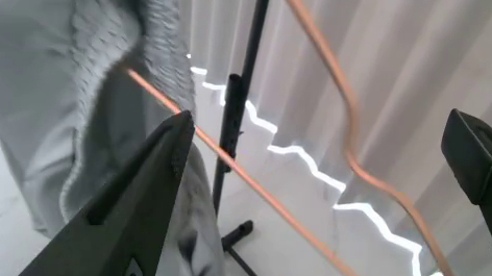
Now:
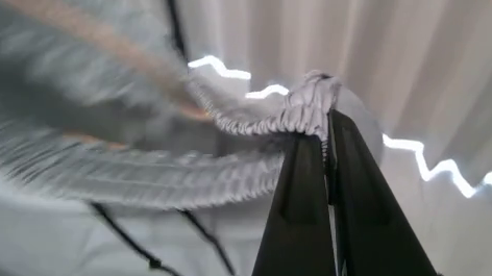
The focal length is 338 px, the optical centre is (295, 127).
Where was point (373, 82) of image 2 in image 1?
[391, 173]
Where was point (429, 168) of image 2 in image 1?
[423, 274]
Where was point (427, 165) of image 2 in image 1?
[421, 270]
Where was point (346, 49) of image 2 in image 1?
[375, 135]
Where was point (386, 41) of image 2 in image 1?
[414, 139]
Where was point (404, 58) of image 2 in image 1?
[426, 160]
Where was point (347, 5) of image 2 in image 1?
[388, 98]
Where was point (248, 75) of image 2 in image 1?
[275, 129]
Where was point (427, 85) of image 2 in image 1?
[441, 192]
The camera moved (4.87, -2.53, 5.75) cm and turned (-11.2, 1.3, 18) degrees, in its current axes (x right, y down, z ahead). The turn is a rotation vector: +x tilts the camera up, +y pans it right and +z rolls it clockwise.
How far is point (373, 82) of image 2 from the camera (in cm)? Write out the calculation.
Match in image 1: (391, 173)
Lens distortion: small
Corrected for the turn = (391, 173) rotated by (11.2, -1.3, -18) degrees = (382, 77)
Shift in x = 382 − 373 = 9 px, too small to triangulate
Depth by eye ≈ 127.2 cm
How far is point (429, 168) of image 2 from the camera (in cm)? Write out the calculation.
Match in image 1: (423, 274)
Lens distortion: small
Corrected for the turn = (423, 274) rotated by (11.2, -1.3, -18) degrees = (435, 159)
Shift in y = 159 − 168 = -9 px, too small to triangulate
Depth by eye ≈ 138.6 cm
